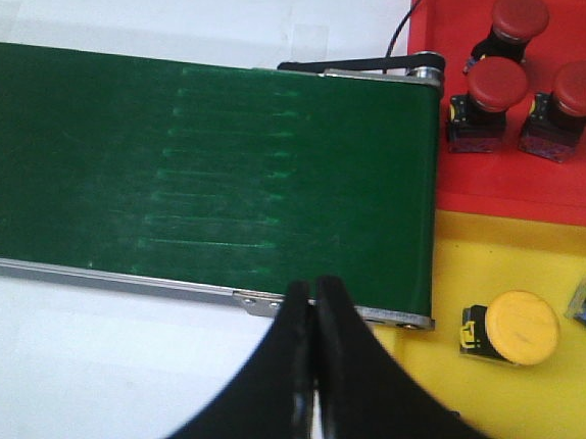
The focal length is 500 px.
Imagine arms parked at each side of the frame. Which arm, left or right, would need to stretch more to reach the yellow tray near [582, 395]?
left
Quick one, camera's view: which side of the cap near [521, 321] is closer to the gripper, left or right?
left
